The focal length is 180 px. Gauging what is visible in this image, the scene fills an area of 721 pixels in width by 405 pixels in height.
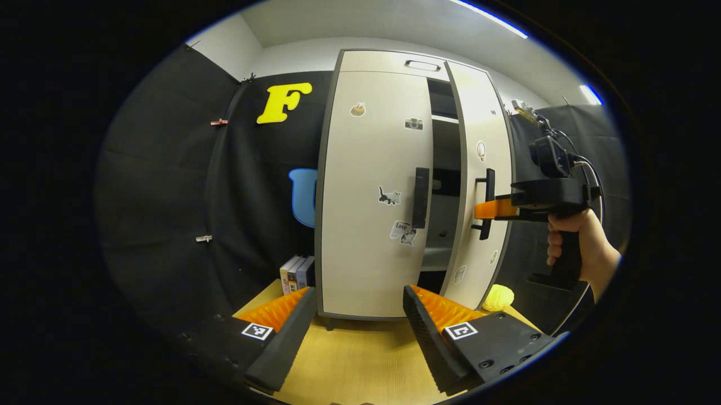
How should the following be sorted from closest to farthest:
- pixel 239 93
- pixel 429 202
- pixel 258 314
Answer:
pixel 258 314 < pixel 429 202 < pixel 239 93

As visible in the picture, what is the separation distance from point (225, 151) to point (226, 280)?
0.812 m

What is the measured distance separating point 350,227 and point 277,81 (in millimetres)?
1050

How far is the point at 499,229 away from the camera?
0.363 m

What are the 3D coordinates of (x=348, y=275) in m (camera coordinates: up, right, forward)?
(-0.202, -0.026, 0.420)

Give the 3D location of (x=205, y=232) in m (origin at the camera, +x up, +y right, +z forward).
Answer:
(-0.158, -0.789, 0.669)

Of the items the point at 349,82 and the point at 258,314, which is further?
the point at 349,82

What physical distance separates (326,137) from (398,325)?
724 mm

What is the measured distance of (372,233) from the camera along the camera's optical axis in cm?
40.7

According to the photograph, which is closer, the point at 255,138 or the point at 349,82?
the point at 349,82

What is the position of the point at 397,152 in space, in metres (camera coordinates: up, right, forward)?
(0.136, 0.088, 0.390)

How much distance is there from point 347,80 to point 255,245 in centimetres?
91.3

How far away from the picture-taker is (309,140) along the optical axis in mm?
786

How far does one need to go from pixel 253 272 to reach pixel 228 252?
18.5cm

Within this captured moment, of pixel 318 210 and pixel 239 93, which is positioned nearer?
pixel 318 210

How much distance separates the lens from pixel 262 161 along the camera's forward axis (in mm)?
788

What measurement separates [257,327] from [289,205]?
80.1 cm

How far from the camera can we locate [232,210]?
0.770m

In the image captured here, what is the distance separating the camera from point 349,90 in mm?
387

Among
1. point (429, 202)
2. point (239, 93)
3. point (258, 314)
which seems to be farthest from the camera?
point (239, 93)

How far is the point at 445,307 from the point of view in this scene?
9.5cm

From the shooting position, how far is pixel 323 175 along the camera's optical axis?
1.316 feet

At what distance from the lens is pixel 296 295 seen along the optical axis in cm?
12.3
